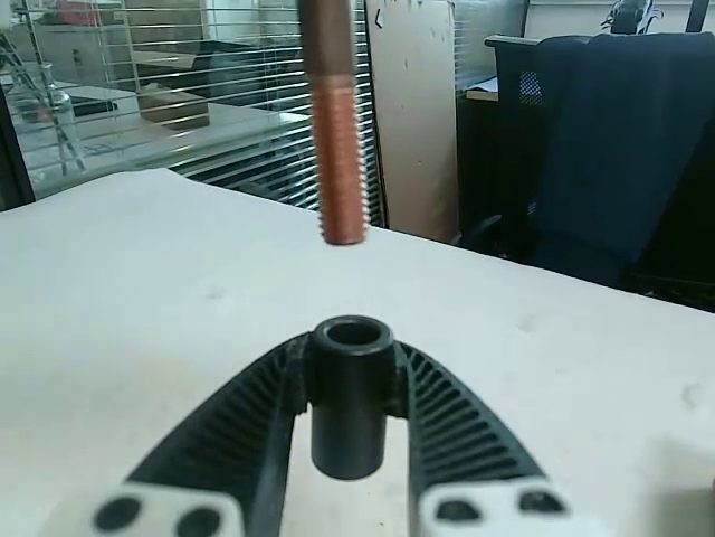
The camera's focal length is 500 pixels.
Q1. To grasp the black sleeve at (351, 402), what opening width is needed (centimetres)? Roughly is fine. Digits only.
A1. 2

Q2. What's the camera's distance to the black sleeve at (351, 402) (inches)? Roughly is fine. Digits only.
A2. 5

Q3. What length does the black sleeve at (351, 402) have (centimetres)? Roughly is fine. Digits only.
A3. 4

